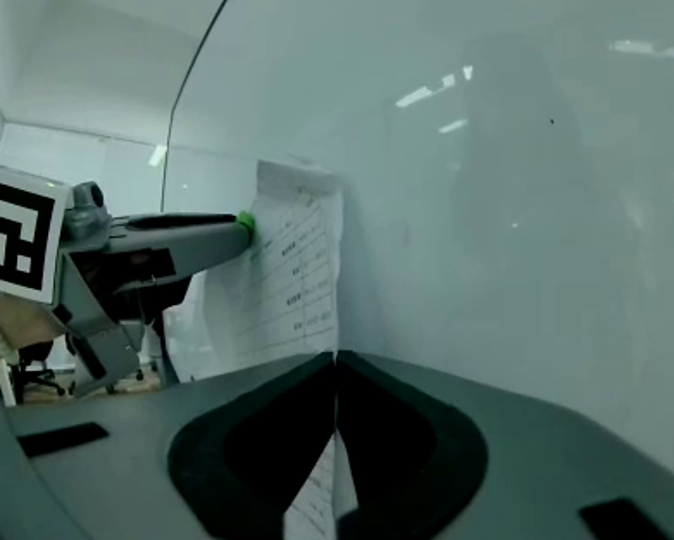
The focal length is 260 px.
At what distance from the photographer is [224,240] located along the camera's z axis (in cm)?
18.5

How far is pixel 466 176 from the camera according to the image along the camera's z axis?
8.0cm

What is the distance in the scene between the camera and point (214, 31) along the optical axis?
15.45 inches

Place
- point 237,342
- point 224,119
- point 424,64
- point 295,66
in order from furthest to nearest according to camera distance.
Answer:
point 224,119, point 237,342, point 295,66, point 424,64

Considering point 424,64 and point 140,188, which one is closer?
point 424,64

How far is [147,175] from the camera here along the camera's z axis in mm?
2309

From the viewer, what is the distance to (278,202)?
0.163 m

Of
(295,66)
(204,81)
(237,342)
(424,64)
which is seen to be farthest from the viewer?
(204,81)

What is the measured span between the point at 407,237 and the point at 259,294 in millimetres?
124

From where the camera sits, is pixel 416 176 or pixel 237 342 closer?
pixel 416 176

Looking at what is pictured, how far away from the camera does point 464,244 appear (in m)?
0.083

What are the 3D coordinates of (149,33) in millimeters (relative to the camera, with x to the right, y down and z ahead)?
(-1960, -2311, 1620)

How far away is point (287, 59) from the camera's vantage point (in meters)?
0.166

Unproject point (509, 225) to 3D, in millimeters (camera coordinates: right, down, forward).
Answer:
(53, -12, 71)

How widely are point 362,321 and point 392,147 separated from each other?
79 mm

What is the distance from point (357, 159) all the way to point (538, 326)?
10.0cm

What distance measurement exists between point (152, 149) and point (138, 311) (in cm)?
313.3

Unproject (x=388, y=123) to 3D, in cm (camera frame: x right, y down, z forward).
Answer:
(2.3, -6.4, 10.2)

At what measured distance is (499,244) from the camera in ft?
0.243

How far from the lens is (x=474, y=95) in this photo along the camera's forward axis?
7.2 cm

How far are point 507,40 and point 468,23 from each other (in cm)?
2.0

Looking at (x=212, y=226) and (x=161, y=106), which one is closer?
(x=212, y=226)
